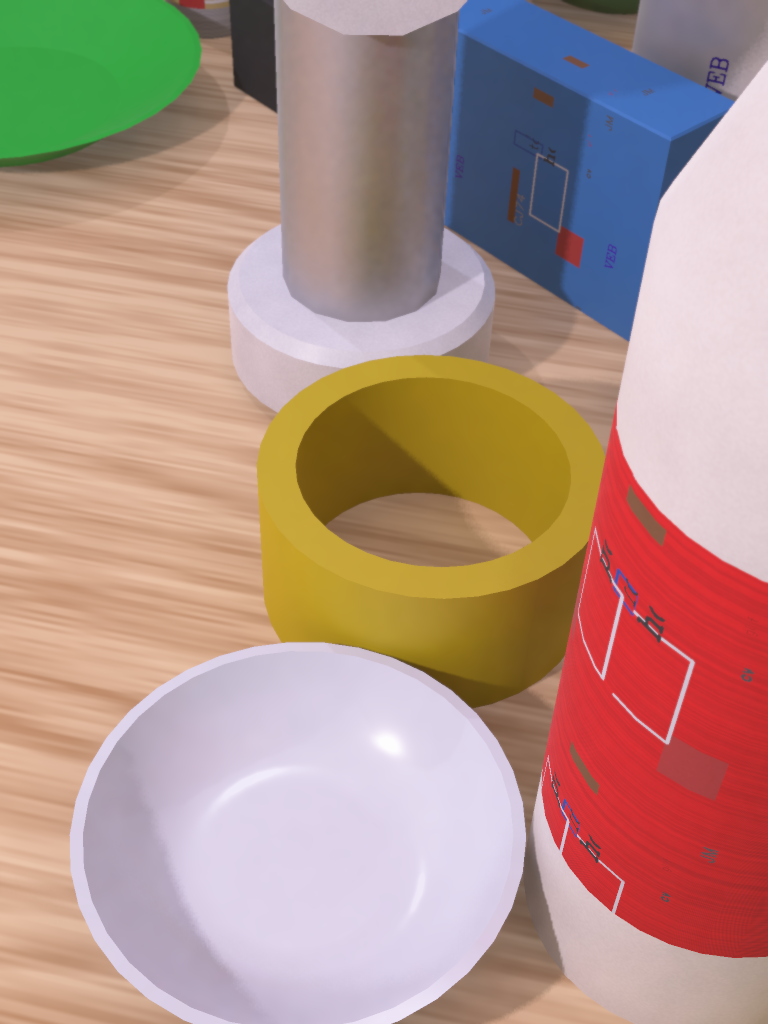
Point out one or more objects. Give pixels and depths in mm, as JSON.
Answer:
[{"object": "bowl", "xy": [297, 839], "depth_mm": 328}]

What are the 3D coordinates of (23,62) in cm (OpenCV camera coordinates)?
(-16.8, -21.0, 61.0)

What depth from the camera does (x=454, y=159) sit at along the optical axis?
50.7 centimetres

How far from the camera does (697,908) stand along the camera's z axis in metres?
0.260

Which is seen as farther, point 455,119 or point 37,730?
point 455,119

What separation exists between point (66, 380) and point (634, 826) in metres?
0.279

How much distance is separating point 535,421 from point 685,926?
160 millimetres

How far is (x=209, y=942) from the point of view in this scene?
0.307 meters

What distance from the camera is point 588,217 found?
46.6 cm

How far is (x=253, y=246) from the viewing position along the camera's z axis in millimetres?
456

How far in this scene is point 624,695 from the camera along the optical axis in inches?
9.31

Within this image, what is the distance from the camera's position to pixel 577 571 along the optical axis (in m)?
0.347

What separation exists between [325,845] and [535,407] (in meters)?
0.138

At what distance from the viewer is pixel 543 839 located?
29.8cm

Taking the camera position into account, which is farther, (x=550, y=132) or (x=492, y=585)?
(x=550, y=132)

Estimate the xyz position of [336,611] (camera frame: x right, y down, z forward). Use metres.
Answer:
(-0.012, 0.026, 0.342)

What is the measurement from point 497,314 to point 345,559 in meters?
0.185

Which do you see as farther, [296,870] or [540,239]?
[540,239]
